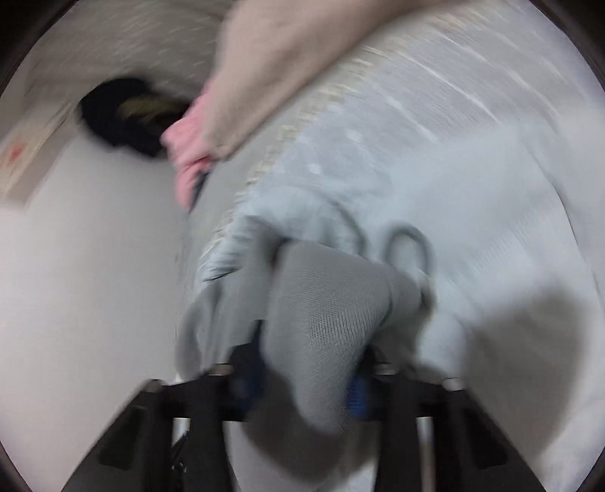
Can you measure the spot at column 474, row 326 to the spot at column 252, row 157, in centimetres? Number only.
43.9
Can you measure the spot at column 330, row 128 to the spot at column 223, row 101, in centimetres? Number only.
32.7
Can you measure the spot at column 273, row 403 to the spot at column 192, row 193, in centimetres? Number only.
74.9
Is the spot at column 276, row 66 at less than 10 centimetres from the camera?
nope
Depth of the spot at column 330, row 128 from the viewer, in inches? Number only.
10.0
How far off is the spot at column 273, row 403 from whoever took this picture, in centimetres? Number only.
8.6
